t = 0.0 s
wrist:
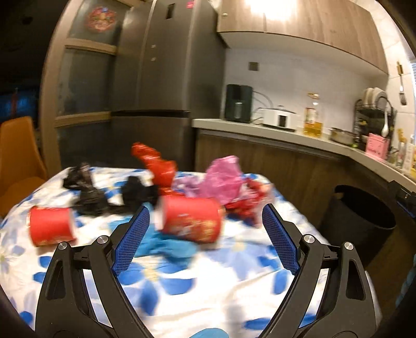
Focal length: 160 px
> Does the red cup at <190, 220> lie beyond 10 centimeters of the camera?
Yep
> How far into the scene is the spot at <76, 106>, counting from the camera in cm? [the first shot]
82 centimeters or so.
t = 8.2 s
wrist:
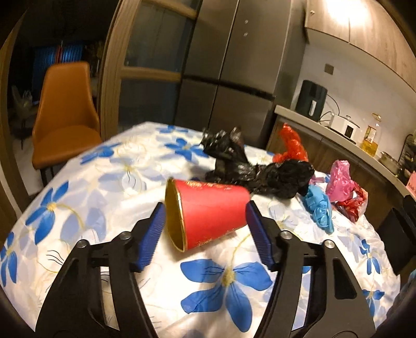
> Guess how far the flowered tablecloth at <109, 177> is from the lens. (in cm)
Around 20 centimeters.
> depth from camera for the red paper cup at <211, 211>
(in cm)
It's 14 centimeters away.
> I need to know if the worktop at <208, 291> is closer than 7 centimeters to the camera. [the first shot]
Nope
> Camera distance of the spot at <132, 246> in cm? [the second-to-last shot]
Estimated at 8 centimeters.
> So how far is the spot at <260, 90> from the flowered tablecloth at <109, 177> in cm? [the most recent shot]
The distance is about 84 centimeters.
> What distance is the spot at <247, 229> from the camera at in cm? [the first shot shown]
Approximately 26 centimeters.
